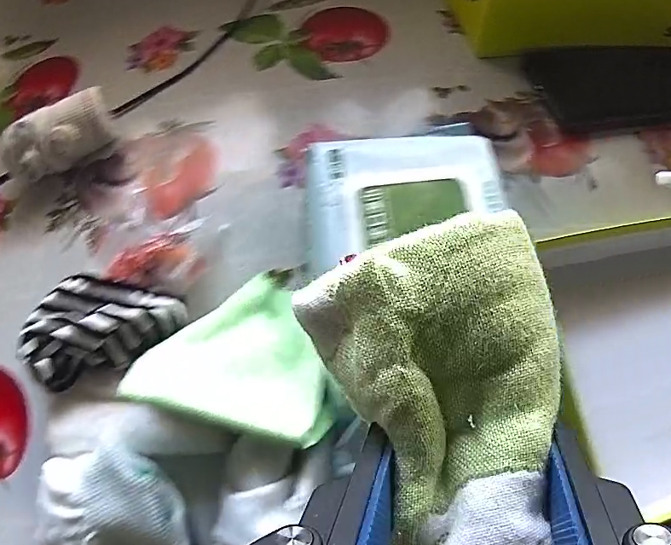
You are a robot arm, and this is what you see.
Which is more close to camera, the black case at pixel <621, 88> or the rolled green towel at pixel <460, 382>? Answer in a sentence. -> The rolled green towel is in front.
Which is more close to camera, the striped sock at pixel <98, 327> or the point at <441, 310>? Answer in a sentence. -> The point at <441, 310> is in front.
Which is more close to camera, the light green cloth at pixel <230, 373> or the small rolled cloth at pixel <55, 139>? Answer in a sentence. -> The light green cloth is in front.
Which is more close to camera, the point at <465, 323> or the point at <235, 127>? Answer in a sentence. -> The point at <465, 323> is in front.
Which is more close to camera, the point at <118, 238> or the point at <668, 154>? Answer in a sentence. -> The point at <118, 238> is in front.
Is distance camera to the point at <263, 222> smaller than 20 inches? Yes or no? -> yes
